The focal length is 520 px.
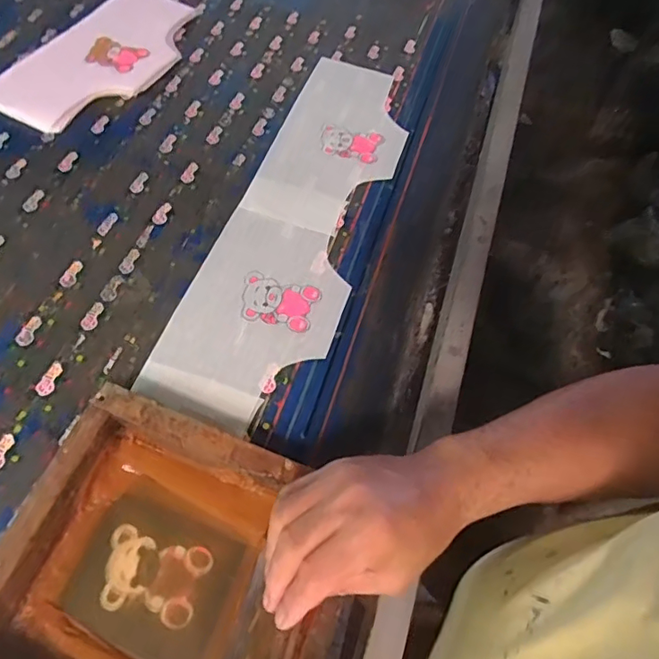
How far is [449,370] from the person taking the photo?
0.548m

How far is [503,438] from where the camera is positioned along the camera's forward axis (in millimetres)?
402

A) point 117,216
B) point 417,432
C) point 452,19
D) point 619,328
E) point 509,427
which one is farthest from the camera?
point 619,328

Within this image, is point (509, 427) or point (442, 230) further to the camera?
point (442, 230)

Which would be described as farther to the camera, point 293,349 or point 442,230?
point 442,230

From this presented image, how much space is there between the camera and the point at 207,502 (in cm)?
47.5

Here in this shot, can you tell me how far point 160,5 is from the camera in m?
0.822

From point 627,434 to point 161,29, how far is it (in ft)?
2.790

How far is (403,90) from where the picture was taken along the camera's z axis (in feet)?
2.509

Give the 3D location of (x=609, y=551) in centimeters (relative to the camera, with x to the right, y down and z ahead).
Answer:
(17.5, 13.7, 33.4)

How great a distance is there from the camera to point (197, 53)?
788 mm

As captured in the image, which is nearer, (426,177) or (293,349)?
(293,349)

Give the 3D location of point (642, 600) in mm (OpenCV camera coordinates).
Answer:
(170, 146, 292)

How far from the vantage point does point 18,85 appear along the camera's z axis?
0.724 meters

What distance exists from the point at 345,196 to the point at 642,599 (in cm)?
50.8

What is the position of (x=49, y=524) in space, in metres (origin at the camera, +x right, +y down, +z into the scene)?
(-0.227, 0.157, 0.434)

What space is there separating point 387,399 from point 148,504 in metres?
0.252

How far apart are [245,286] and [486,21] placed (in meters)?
0.660

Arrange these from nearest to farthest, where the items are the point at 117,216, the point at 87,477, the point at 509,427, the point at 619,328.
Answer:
the point at 509,427 < the point at 87,477 < the point at 117,216 < the point at 619,328

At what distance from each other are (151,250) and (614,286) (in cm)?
170.9

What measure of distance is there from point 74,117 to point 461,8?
64.3 centimetres

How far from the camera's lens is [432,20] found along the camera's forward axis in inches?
32.20

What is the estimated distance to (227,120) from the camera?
716 millimetres
